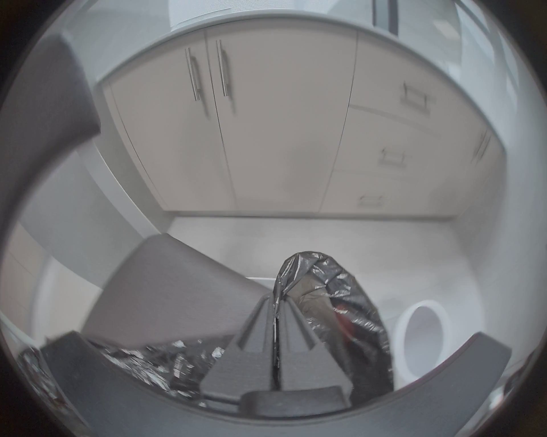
What's the camera depth reading for the point at (238, 93)?
A: 12.4 inches
B: 23.8 inches
Answer: A
Along the viewing direction, how far away is the point at (320, 166)?
A: 8.1 inches
B: 19.3 inches
C: 12.5 inches
Answer: B
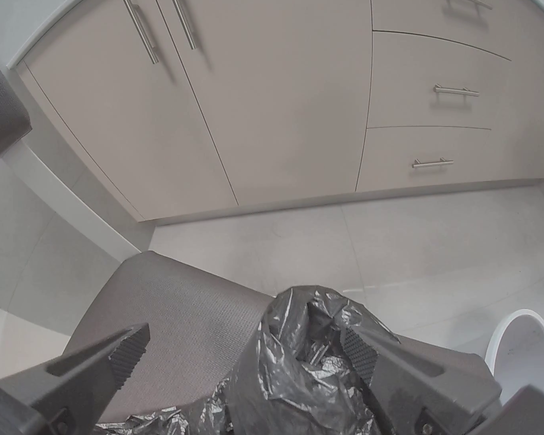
What's the camera depth reading for the point at (194, 168)?
A: 31.6 inches
B: 21.2 inches
Answer: B
Along the viewing direction, how far away is the point at (402, 296)?
A: 5.0 inches
B: 10.2 inches
C: 42.7 inches
D: 20.9 inches
Answer: D
